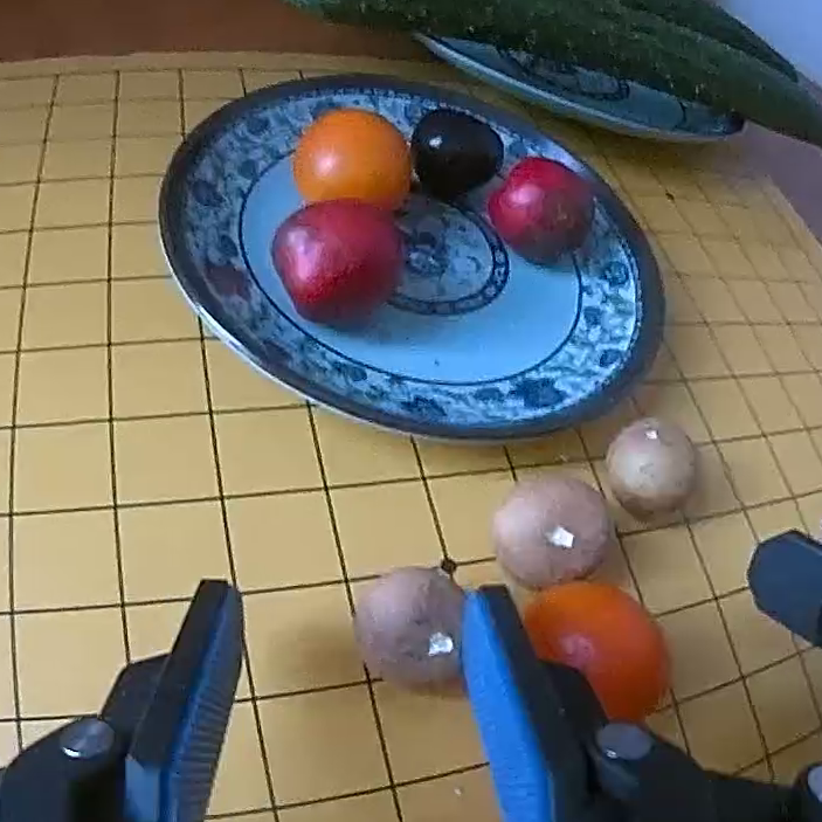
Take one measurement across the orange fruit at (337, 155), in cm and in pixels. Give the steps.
True span ≈ 3.2 cm
Opposite edges: (293, 150), (410, 164)
Span in pixels = √((410 - 293)² + (164 - 150)²) = 118 px
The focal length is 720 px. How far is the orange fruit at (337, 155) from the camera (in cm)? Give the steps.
Depth = focal length · true span / span in pixels = 720 · 3.2 / 118 = 19.5 cm
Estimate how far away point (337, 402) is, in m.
0.16
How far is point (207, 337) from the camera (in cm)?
18.1
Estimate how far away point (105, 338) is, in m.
0.17
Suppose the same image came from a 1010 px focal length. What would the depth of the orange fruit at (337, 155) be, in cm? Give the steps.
Depth = focal length · true span / span in pixels = 1010 · 3.2 / 118 = 27.4 cm
